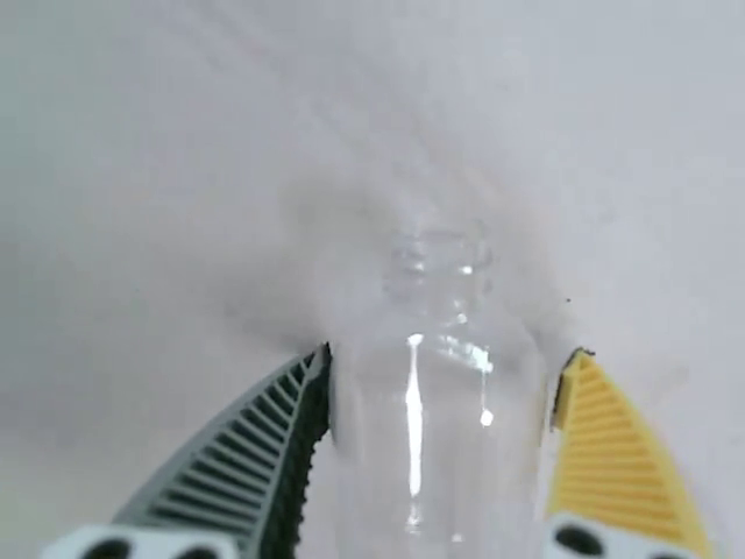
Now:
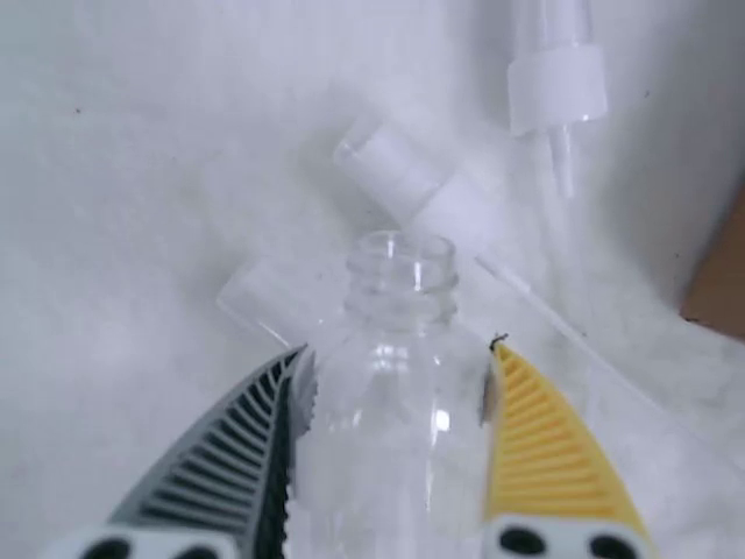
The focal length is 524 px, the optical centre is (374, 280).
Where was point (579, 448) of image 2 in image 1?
moved
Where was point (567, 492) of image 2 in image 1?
moved
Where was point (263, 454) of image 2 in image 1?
on the gripper
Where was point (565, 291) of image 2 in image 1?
out of view
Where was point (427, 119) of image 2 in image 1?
out of view
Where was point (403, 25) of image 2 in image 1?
out of view
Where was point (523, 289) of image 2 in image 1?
out of view
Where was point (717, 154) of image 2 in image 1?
out of view
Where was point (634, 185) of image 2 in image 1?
out of view
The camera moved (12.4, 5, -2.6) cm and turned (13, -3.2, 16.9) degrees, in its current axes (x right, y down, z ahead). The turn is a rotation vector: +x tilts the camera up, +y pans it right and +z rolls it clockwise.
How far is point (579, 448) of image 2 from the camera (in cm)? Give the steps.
Same point in image 1: it moved, so can't triangulate
Estimated depth ≈ 11.6 cm
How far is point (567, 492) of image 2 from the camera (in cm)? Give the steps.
Same point in image 1: it moved, so can't triangulate
Estimated depth ≈ 10.4 cm
